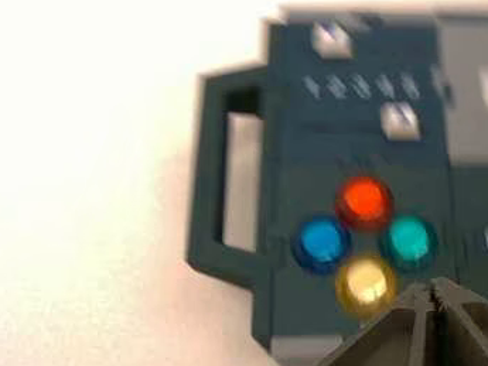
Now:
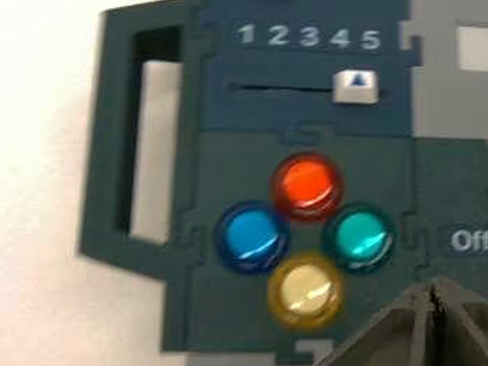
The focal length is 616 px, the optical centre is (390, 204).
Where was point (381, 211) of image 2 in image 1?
[425, 221]
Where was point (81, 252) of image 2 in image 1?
[188, 259]
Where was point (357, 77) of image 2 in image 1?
[402, 119]
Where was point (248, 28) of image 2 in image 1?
[313, 86]
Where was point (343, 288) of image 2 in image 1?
[396, 284]
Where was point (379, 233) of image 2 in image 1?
[425, 239]
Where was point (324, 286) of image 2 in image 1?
[380, 282]
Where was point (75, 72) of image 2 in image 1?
[174, 134]
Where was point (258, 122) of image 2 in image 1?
[324, 155]
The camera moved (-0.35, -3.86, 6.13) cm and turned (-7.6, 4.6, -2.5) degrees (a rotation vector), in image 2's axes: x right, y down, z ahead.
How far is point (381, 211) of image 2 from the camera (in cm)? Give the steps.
Match in image 1: (425, 221)
Lens distortion: small
Corrected for the turn = (425, 221) rotated by (7.6, -4.6, 2.5) degrees = (377, 139)
Parallax in y = 139 - 211 = -72 px
Pixels from centre = 139 - 204 = -65 px
Depth = (focal length * move down - pixels from centre * move ahead) / parallax = (616 * (-3.86) - (-65) * 6.13) / (-72) = (-2377.76 - (-398.45)) / (-72) = -1979.31 / (-72) = 27.5 cm
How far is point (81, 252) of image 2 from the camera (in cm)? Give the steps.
Match in image 1: (188, 259)
Lens distortion: small
Corrected for the turn = (188, 259) rotated by (7.6, -4.6, 2.5) degrees = (132, 167)
Parallax in y = 167 - 252 = -85 px
Pixels from centre = 167 - 204 = -37 px
Depth = (focal length * move down - pixels from centre * move ahead) / parallax = (616 * (-3.86) - (-37) * 6.13) / (-85) = (-2377.76 - (-226.81)) / (-85) = -2150.95 / (-85) = 25.3 cm
